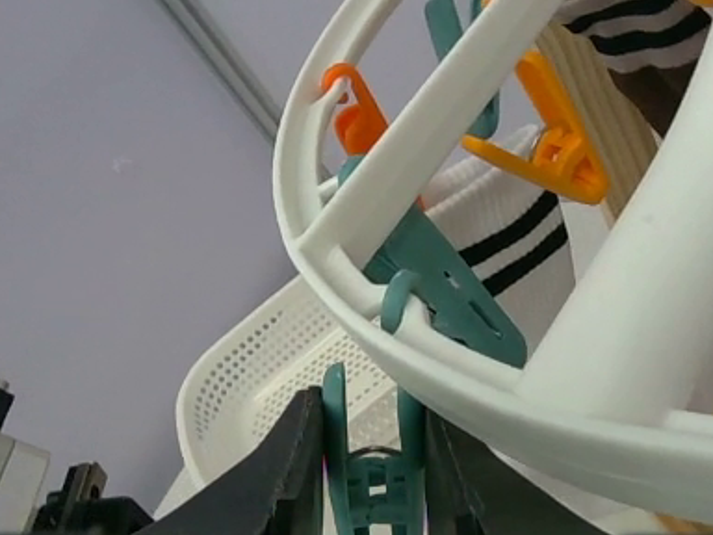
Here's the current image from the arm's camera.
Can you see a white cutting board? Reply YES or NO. NO.
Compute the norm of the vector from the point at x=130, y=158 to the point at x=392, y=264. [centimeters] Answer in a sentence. Measured point to point, the point at x=130, y=158 and the point at x=392, y=264 are 76.8 centimeters apart.
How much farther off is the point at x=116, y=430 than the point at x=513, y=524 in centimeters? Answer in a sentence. Subtracting the depth of the point at x=513, y=524 from that of the point at x=116, y=430 gives 78.6 centimeters.
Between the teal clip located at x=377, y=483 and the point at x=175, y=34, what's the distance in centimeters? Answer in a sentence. As the crow flies, the teal clip located at x=377, y=483 to the point at x=175, y=34 is 85.1 centimeters.
